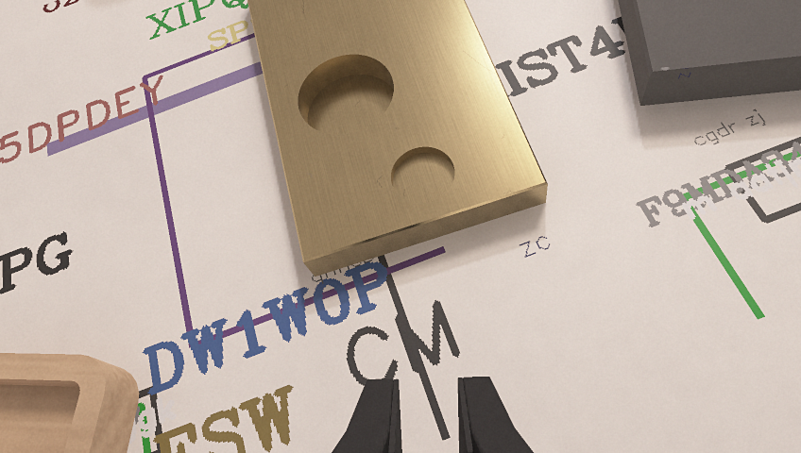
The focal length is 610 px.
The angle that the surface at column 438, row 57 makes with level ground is 0°.
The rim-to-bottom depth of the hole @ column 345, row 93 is 0.010 metres.
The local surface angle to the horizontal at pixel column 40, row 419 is 0°.
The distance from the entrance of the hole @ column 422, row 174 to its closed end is 0.003 metres.
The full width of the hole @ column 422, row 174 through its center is 0.017 metres.
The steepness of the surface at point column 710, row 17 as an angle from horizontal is 0°.
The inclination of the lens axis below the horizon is 63°.
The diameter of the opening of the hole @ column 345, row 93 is 0.029 metres.
